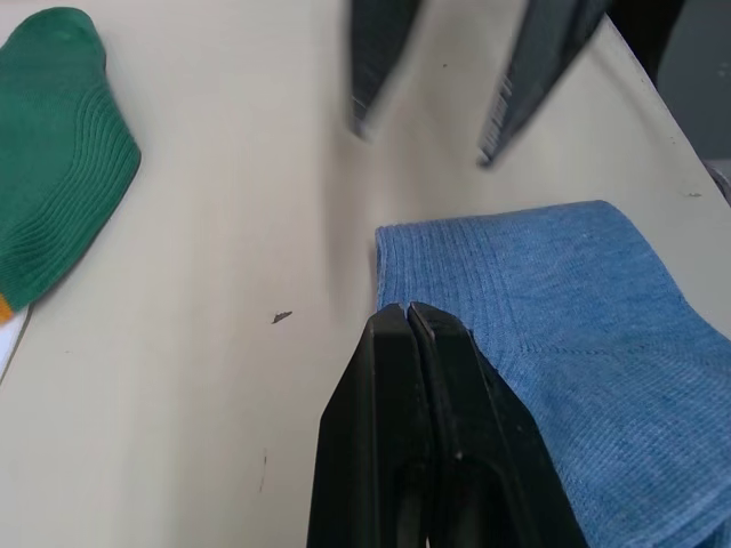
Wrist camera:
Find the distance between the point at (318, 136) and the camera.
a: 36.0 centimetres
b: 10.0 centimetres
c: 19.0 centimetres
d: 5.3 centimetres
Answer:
c
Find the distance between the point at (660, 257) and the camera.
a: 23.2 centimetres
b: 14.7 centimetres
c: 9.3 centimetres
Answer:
b
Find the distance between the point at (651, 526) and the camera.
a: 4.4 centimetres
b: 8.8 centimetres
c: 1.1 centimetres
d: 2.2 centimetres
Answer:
b
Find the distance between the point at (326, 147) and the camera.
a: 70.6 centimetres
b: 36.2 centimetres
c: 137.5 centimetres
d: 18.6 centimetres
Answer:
d
